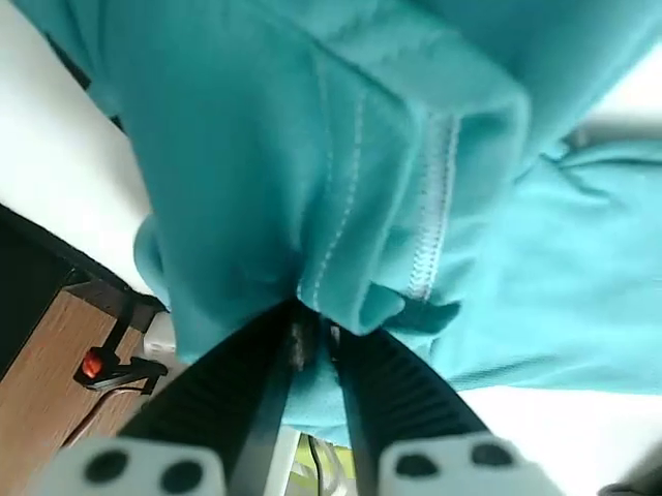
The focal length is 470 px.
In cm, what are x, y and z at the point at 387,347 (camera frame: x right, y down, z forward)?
(1.1, 2.4, 11.2)

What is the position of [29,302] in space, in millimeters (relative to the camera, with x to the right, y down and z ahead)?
(-128, 22, 192)

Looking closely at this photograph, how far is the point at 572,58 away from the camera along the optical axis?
0.240ft

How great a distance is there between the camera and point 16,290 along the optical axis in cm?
18.9

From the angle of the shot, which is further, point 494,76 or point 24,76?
point 24,76

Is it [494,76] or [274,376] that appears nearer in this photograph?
[494,76]

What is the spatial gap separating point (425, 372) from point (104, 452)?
62 millimetres

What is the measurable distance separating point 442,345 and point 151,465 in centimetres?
11.7

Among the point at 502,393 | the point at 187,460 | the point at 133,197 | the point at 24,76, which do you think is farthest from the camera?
the point at 502,393

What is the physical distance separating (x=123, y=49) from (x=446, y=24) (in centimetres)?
6.4

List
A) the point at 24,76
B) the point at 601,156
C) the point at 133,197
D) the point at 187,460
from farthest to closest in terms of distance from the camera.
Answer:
the point at 133,197
the point at 24,76
the point at 601,156
the point at 187,460

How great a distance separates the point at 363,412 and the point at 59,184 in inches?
5.15

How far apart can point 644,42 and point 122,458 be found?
4.05 inches

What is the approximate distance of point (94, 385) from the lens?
0.783ft

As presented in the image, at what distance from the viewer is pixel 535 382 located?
7.11 inches

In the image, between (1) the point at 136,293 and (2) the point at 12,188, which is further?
(1) the point at 136,293

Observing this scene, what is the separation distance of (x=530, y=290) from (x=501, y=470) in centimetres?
7.5

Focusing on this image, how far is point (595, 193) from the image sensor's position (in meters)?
0.102

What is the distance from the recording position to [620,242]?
4.42 inches

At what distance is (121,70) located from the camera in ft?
0.324

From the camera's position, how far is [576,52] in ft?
0.237

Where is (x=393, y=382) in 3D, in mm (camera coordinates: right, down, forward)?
(11, 28, 99)

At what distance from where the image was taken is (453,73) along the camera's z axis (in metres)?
0.078
